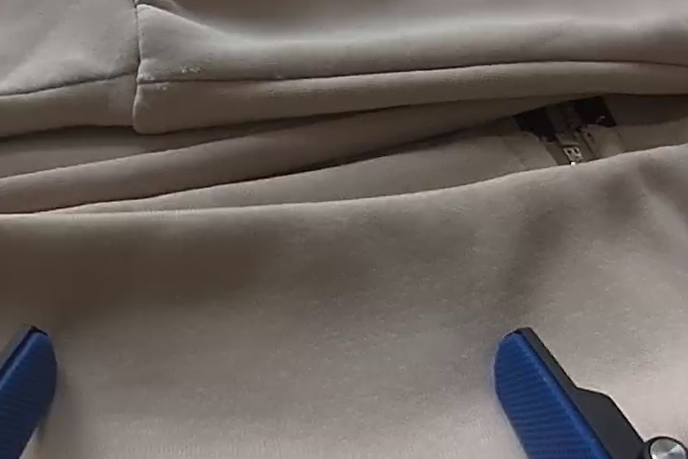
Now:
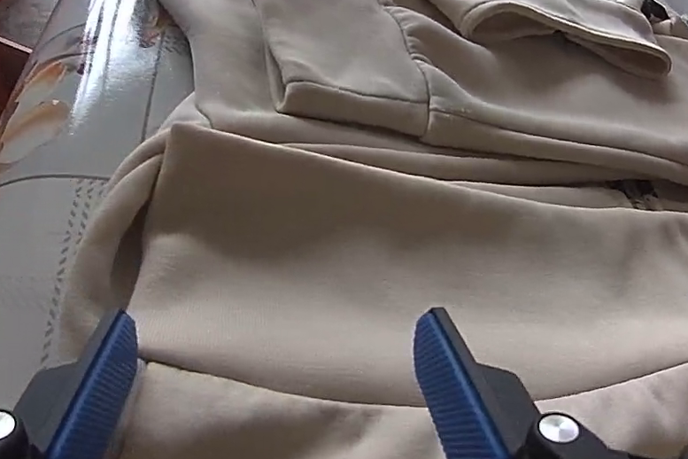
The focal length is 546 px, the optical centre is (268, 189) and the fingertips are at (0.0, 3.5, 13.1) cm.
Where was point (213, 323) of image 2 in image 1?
out of view
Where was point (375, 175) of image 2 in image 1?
[6, 225]
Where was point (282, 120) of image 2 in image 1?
out of view
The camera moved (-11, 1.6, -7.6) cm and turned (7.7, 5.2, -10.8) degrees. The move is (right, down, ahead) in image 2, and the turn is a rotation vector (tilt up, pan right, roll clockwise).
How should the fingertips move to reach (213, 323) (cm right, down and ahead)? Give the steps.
Same point in image 1: out of view, so can't triangulate
Estimated depth ~ 14.3 cm
Right of the camera = (x - centre x) * depth / focal length = (213 - 268) * 14.3 / 546 = -1.4 cm
Down from the camera = (y - centre y) * depth / focal length = (323 - 189) * 14.3 / 546 = 3.5 cm
Offset = (right, down, depth) - fingertips = (-1.4, 3.5, 14.3) - (0.0, 3.5, 13.1) = (-1.4, 0.0, 1.2) cm
Would the fingertips close on that exact spot? maybe
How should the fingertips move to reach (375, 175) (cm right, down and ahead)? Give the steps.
Same point in image 1: (6, 225)
Lens distortion: large, but it mostly cancels out here
Without the rotation = (6, 225) rotated by (-7.7, -5.2, 10.8) degrees = (-71, 245)
Disparity in x = -71 - 375 = -446 px
Pixels from centre = -71 - 268 = -339 px
Depth = (focal length * move right - pixels from centre * move ahead) / disparity = (546 * (-11) - (-339) * (-7.6)) / (-446) = (-6006 - 2576.4) / (-446) = -8582.4 / (-446) = 19.2 cm
Right of the camera = (x - centre x) * depth / focal length = (375 - 268) * 19.2 / 546 = 3.8 cm
Down from the camera = (y - centre y) * depth / focal length = (175 - 189) * 19.2 / 546 = -0.5 cm
Offset = (right, down, depth) - fingertips = (3.8, -0.5, 19.2) - (0.0, 3.5, 13.1) = (3.8, -4.0, 6.1) cm
Would the fingertips close on that exact spot? no
